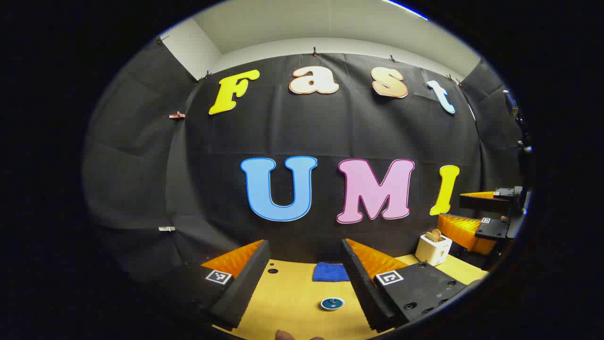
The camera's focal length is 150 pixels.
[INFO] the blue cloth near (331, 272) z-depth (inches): 22
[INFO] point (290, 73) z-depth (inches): 25
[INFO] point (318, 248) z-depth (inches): 25
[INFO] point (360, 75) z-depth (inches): 23
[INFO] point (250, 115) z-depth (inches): 25
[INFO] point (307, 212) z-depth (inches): 24
